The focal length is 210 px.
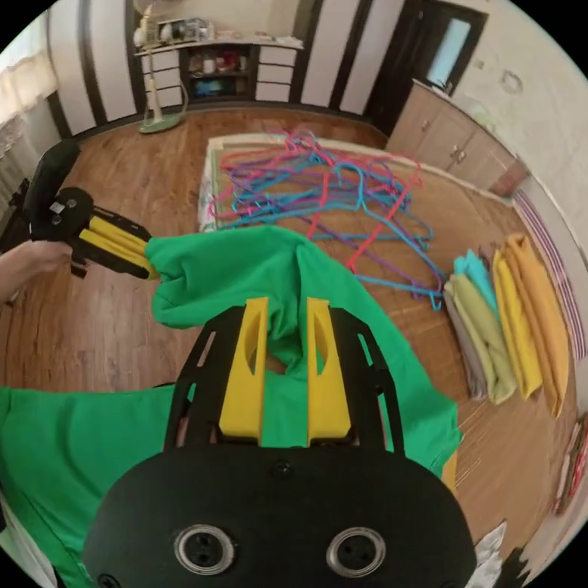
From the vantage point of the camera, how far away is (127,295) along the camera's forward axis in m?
0.76

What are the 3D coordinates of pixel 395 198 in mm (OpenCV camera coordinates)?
(238, -222, 444)

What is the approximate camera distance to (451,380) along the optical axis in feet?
0.98

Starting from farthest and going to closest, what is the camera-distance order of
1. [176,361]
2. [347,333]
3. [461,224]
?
[176,361]
[461,224]
[347,333]

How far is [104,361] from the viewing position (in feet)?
2.03

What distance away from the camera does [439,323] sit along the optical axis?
0.34m

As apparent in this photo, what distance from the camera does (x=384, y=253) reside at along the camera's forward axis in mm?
376

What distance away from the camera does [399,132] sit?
141.1 centimetres

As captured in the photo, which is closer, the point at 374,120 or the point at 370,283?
the point at 370,283

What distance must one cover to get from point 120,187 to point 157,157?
1.201 feet

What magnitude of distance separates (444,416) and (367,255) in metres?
0.29

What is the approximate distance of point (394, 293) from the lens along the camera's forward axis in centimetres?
34.3

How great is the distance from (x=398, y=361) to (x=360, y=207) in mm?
306

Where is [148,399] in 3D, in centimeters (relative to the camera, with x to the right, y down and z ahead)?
(-15.5, 11.3, 17.8)

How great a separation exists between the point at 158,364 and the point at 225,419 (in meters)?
0.83

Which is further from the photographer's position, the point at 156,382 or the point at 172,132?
the point at 172,132

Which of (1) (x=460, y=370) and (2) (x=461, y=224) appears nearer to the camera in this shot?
(1) (x=460, y=370)

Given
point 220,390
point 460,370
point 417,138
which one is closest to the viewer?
point 220,390

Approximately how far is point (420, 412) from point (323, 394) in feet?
0.88

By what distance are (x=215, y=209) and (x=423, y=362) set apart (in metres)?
0.43

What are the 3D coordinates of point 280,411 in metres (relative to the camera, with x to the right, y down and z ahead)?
(-0.012, 0.121, 0.199)

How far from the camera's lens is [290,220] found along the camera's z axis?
0.35 metres

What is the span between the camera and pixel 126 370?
2.080ft
